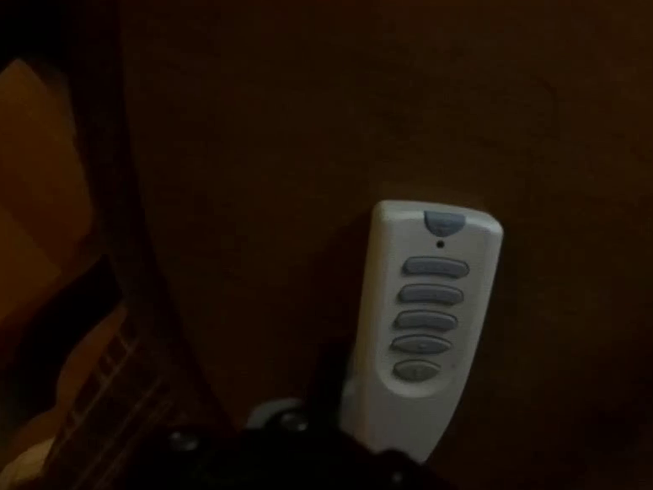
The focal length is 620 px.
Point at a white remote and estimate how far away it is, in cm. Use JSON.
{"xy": [435, 242], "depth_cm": 23.3}
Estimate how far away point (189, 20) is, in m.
0.200
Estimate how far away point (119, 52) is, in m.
0.202
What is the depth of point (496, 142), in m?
0.237
